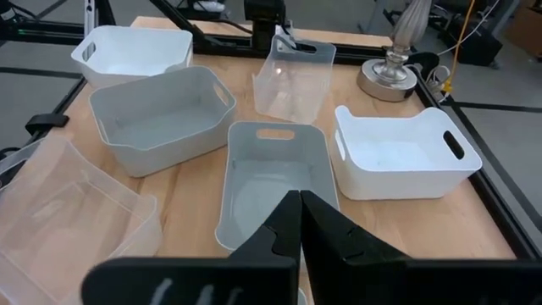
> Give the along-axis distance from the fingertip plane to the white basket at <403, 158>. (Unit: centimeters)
34.4 cm.
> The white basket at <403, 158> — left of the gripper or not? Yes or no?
No.
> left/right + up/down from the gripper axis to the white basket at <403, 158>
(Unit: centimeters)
21.7 cm to the right, 11.5 cm down.
